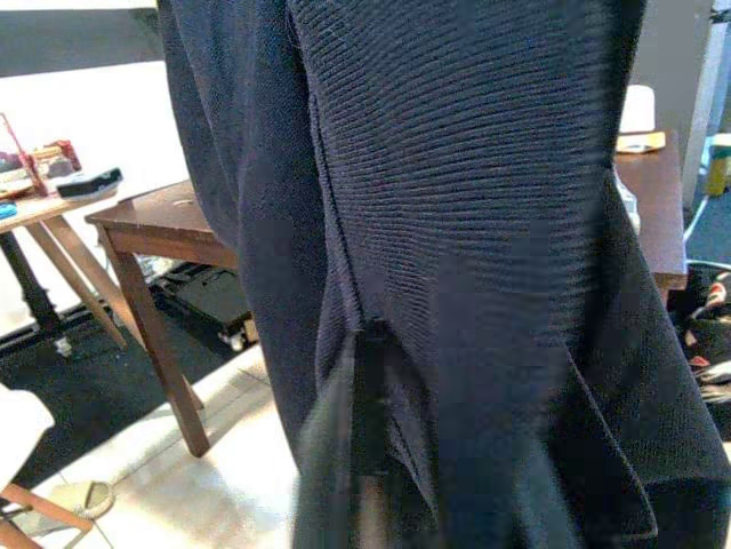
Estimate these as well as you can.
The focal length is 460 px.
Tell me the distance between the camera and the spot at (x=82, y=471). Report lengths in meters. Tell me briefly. I'd estimate 1.11 meters.
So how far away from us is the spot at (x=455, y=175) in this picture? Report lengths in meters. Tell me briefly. Roughly 0.06 meters from the viewpoint.
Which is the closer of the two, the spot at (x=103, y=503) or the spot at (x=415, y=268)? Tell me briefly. The spot at (x=415, y=268) is closest.
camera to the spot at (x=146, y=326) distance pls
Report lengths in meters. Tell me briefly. Its depth is about 0.99 meters.
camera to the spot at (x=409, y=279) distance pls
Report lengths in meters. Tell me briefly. The camera is 0.08 meters from the spot at (x=409, y=279).
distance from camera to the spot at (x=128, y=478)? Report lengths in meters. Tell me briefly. The depth is 1.08 meters.
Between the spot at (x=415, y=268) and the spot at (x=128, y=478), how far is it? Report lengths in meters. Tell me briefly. About 1.25 meters, straight-line.
